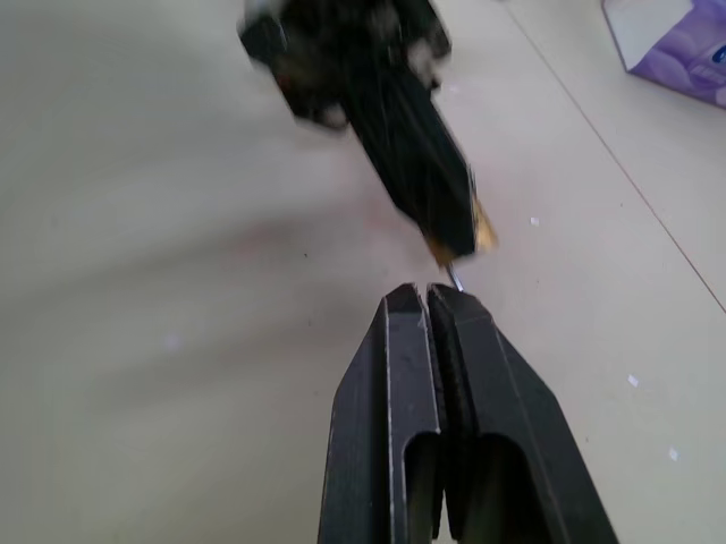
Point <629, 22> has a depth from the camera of 34.9cm.
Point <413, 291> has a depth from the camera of 8.7cm.
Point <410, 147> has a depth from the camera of 13.7cm.
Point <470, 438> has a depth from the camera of 6.0cm.
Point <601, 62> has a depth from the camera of 36.8cm.
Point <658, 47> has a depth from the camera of 33.6cm.
